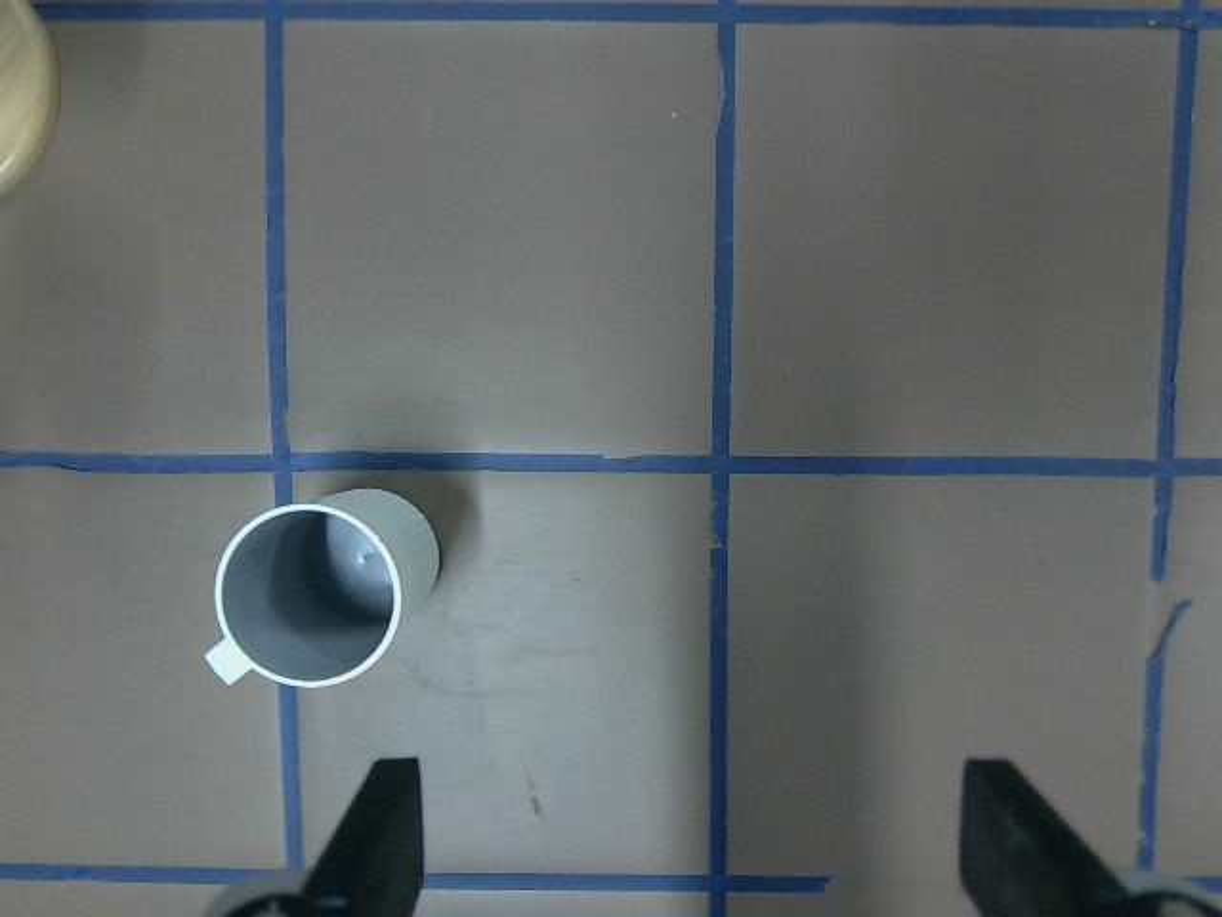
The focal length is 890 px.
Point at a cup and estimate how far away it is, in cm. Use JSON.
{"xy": [319, 581], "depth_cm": 49.2}
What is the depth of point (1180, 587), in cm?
48.6
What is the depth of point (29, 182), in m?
0.48
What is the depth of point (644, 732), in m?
0.50
